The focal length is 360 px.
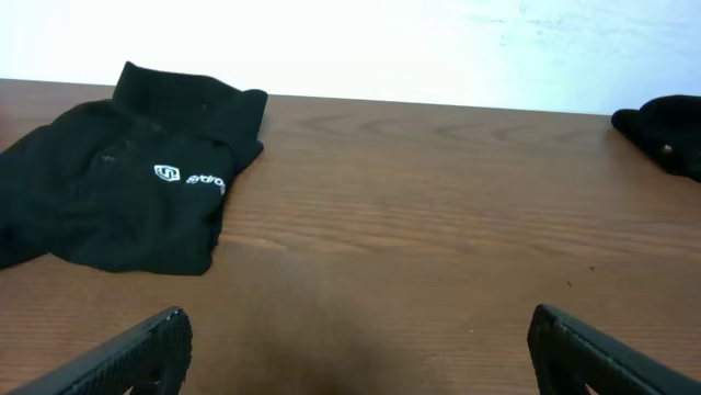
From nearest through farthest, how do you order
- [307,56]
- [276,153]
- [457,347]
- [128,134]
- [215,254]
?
[457,347] < [215,254] < [128,134] < [276,153] < [307,56]

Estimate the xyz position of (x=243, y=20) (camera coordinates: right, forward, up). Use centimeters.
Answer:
(-16.5, 52.9, 26.6)

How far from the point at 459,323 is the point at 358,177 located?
0.206 meters

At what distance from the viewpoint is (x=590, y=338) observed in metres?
0.072

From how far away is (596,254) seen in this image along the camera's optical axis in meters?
0.353

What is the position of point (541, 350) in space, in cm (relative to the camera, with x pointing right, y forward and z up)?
(4.7, 8.9, -3.8)

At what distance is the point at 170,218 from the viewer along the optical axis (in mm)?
301

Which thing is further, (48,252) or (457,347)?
(48,252)

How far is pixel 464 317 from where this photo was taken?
0.929ft

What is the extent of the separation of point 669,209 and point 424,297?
35.7 centimetres

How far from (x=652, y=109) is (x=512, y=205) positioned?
34.5cm

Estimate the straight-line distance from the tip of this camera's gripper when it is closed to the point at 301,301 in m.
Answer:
0.198

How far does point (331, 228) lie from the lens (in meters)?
0.352

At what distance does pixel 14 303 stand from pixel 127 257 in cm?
8.3

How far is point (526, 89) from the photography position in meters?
0.622

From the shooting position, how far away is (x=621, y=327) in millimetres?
288

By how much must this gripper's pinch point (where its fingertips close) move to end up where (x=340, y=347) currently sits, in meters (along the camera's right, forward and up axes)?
(-0.009, 0.160, -0.073)

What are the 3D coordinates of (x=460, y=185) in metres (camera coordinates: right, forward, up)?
(0.129, 0.429, 0.015)

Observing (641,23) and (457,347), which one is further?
(641,23)

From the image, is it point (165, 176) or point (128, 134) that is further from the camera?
point (128, 134)

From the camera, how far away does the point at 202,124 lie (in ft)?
1.408

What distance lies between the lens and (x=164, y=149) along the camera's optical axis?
37.1 centimetres

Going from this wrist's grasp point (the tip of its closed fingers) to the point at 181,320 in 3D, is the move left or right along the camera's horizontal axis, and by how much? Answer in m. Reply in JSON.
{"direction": "left", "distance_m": 0.044}

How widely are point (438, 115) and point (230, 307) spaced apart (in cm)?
44.4

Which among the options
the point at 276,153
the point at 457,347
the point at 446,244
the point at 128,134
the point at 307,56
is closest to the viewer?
the point at 457,347

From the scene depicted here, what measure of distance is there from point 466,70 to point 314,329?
504 millimetres

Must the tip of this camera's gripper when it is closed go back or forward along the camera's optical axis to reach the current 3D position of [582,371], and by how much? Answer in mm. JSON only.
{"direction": "back", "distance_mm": 21}
